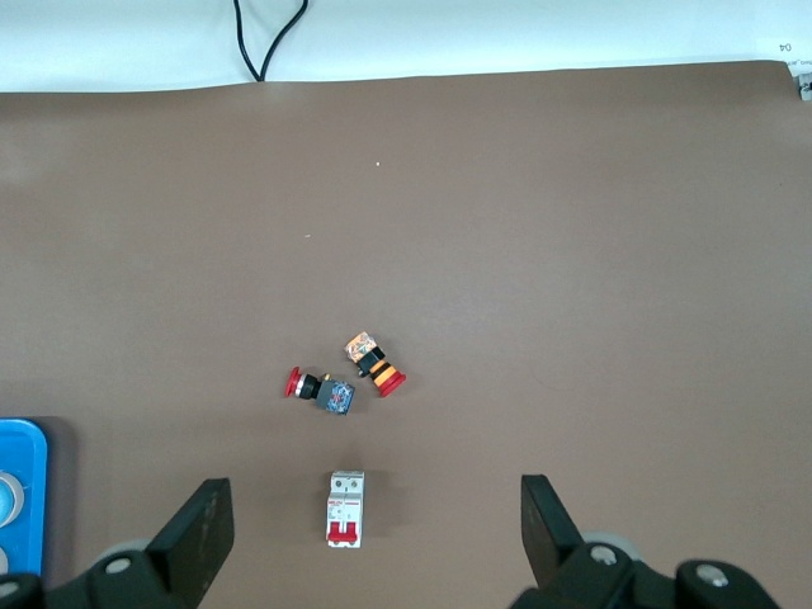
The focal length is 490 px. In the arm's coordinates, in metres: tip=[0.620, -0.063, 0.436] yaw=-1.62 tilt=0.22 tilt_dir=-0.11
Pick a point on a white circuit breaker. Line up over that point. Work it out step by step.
White circuit breaker: pixel (345, 504)
Where the gripper would land: (392, 392)
Gap right in the image ≈ -0.052 m
Gap up in the image ≈ -0.117 m
Image right, in the arm's axes = (cos(yaw), sin(yaw)) = (cos(-1.62), sin(-1.62)) = (-0.049, -0.999)
Image up, in the arm's axes = (-sin(yaw), cos(yaw)) = (0.999, -0.049)
Move = gap right × image right + gap up × image up = -0.052 × (-0.049, -0.999) + (-0.117) × (0.999, -0.049) = (-0.114, 0.058) m
New position = tip + move = (0.620, -0.063) + (-0.114, 0.058) = (0.506, -0.005) m
Length of the move = √((-0.114)² + 0.058²) = 0.128 m
Lined up already (within 0.02 m)? 0.128 ≥ 0.02, so no
